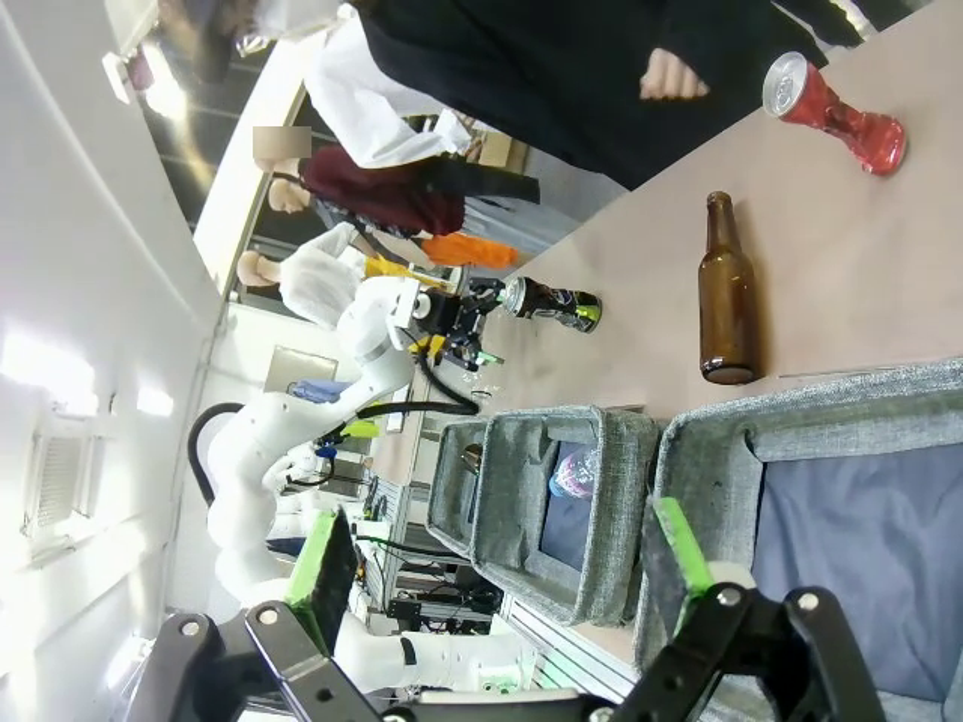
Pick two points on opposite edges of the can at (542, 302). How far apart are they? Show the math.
Real span: about 13.5 cm
Opposite edges: (507, 293), (600, 317)
Span in pixels = sqrt((600 - 507)^2 + (317 - 293)^2) = 96 px
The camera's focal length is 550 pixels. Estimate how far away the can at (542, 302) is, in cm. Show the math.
Distance from the camera = focal length * real span / span in pixels = 550 * 13.5 / 96 = 77.3 cm
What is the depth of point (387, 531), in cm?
249.2
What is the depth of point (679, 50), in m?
0.543
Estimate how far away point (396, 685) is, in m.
0.888
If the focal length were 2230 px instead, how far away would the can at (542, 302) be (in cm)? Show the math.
Distance from the camera = focal length * real span / span in pixels = 2230 * 13.5 / 96 = 313.6 cm
